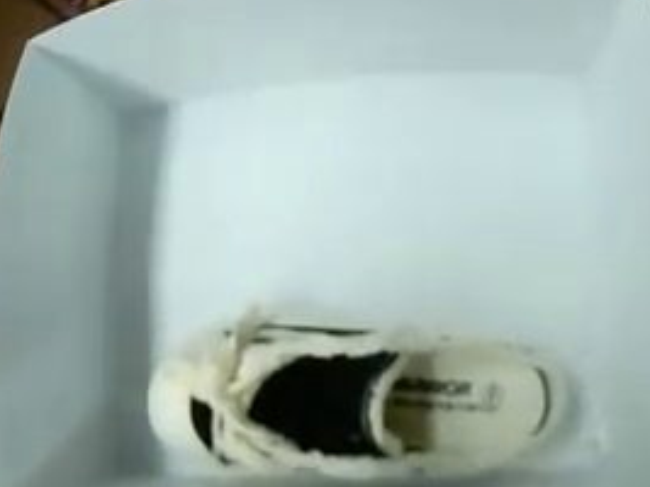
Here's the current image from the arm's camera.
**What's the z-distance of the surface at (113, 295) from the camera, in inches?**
15.0 in

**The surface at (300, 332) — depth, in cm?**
31.0 cm

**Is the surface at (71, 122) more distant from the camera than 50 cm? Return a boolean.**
false

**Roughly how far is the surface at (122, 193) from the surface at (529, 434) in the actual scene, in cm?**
35.1 cm

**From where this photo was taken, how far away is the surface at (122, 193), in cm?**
40.1 cm

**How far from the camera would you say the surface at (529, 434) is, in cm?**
26.7 cm

